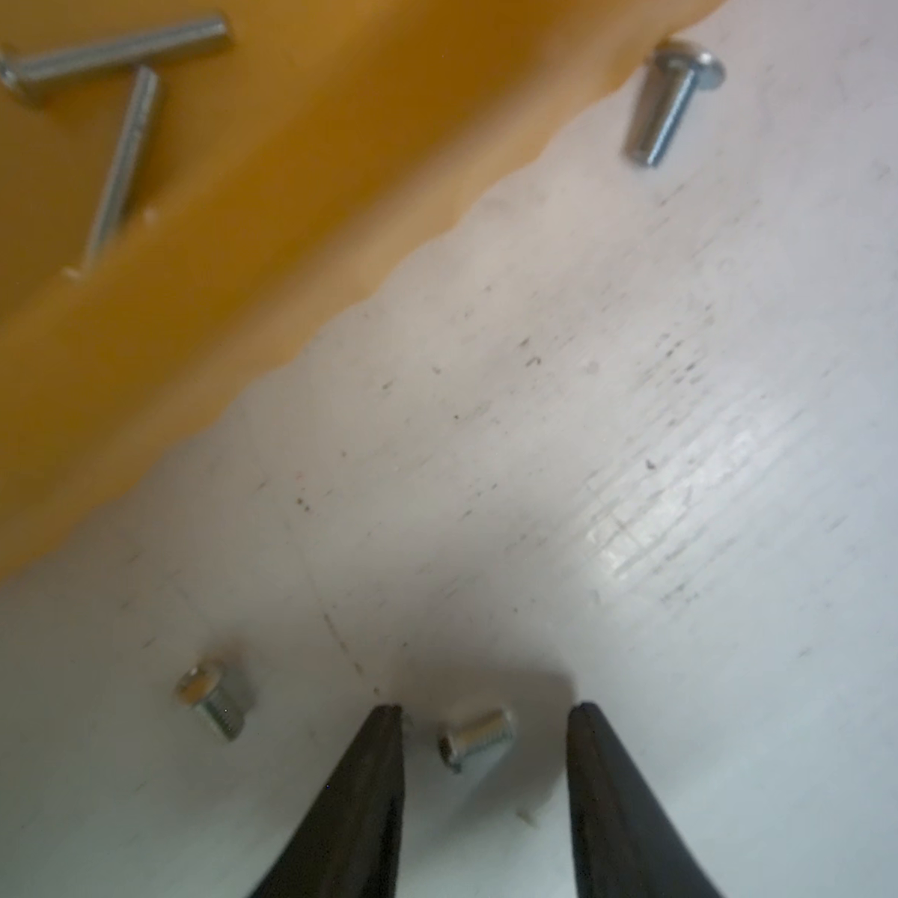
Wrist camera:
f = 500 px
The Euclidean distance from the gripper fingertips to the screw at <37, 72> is 12 centimetres.
